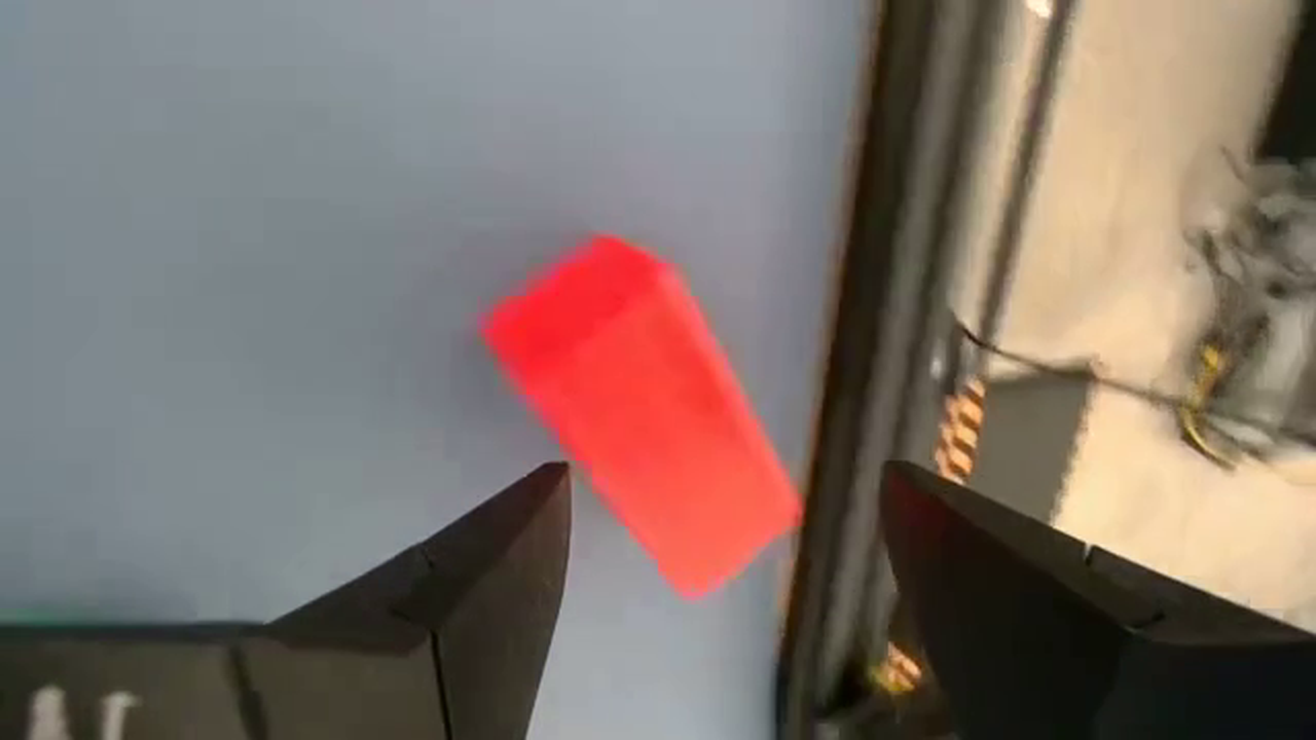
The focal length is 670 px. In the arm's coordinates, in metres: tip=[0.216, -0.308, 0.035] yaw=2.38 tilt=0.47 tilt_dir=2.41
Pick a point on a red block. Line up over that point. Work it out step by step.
Red block: pixel (642, 412)
Spot straight below the gripper: (714, 477)
Offset right in the picture ≈ -0.013 m
Offset up in the picture ≈ 0.014 m
Picture right, in the arm's axes = (cos(yaw), sin(yaw)) = (cos(2.38), sin(2.38)) = (-0.724, 0.690)
Picture up, in the arm's axes = (-sin(yaw), cos(yaw)) = (-0.690, -0.724)
Move = offset right * picture right + offset up * picture up = -0.013 * (-0.724, 0.690) + 0.014 * (-0.690, -0.724) = (0.000, -0.019) m
Goal = tip + move = (0.216, -0.308) + (0.000, -0.019) = (0.216, -0.327) m
Length of the move = sqrt(0.000^2 + (-0.019)^2) = 0.019 m
Already lined up (within 0.02 m)? 0.019 < 0.02, so yes
